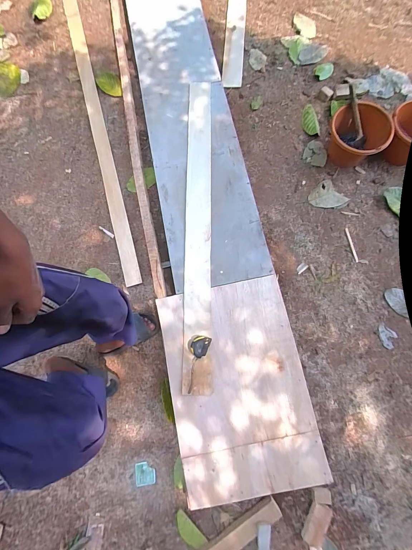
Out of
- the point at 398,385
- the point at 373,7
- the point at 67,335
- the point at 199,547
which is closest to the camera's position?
the point at 67,335

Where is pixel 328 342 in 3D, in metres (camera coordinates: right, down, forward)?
(0.492, 0.269, 1.031)

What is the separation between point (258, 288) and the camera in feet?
3.315

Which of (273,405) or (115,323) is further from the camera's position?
(273,405)

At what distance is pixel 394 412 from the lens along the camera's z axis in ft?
3.167

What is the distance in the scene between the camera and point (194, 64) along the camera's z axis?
49.71 inches

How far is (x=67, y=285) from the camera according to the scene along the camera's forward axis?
1.773 ft

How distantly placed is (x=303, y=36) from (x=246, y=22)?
329mm

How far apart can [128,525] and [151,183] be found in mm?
1330

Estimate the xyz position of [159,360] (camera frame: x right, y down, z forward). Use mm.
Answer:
(-186, 344, 1033)

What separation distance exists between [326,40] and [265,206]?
1059 mm

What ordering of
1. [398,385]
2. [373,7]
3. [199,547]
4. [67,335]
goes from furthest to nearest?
1. [373,7]
2. [398,385]
3. [199,547]
4. [67,335]

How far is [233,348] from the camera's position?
37.80 inches

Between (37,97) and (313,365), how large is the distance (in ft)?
6.148

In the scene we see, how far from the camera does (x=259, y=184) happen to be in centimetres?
120.6

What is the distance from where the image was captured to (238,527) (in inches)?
34.08

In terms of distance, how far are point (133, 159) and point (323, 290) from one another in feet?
3.369

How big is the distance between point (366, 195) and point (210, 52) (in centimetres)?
105.4

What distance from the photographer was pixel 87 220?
1.188 m

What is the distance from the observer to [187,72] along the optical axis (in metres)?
1.249

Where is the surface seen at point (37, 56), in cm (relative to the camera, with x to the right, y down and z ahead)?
(-92.2, -118.9, 140.4)

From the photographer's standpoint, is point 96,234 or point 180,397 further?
point 96,234

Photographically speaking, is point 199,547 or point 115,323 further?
point 199,547
